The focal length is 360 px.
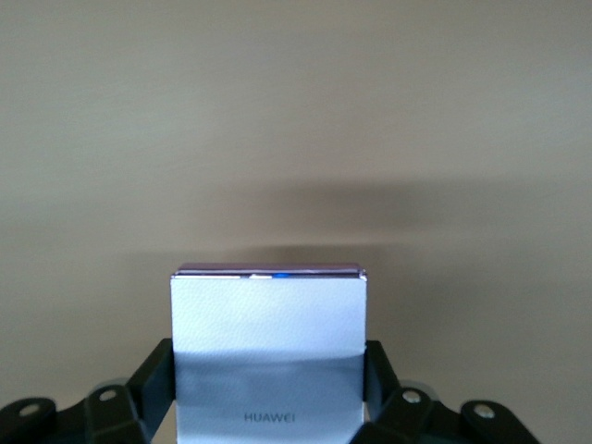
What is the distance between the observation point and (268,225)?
211 millimetres

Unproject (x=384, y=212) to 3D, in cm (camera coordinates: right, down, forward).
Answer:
(5.1, -0.7, 21.2)

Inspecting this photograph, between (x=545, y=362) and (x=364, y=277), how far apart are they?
182 millimetres

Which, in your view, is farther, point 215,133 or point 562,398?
point 562,398

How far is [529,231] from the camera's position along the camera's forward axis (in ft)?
0.71

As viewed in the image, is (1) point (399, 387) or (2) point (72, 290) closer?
(1) point (399, 387)

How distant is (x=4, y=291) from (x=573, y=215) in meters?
0.35

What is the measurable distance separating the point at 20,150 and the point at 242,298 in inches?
6.47

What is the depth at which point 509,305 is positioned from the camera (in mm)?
225

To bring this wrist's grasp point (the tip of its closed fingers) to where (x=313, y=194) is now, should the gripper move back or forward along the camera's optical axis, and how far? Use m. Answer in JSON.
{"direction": "forward", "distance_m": 0.045}

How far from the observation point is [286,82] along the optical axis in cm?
19.9

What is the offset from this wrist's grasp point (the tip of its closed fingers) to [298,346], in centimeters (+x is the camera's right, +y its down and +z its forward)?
(1.1, -1.3, -2.8)

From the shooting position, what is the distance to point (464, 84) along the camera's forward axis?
0.20 metres

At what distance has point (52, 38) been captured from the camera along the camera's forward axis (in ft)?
0.62

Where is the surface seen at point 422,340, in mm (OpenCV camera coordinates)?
(79, 75, 227)

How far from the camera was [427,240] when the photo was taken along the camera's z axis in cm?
21.6

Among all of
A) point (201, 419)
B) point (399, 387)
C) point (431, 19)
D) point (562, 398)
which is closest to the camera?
point (399, 387)

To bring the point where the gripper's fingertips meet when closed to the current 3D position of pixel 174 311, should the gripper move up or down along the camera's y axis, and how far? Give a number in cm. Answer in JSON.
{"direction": "up", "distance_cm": 2.7}

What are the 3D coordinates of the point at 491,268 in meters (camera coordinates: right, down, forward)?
(0.120, 0.028, 0.221)

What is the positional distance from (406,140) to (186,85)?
0.419 feet

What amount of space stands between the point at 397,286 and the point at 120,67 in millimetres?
203

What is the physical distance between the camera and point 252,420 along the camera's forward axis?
13.8 centimetres

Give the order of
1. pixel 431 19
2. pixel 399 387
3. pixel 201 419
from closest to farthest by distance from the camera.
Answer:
pixel 399 387 < pixel 201 419 < pixel 431 19

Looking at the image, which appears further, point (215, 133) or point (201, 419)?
point (215, 133)

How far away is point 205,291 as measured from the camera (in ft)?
0.44

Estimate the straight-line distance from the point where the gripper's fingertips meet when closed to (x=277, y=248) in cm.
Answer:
6.7
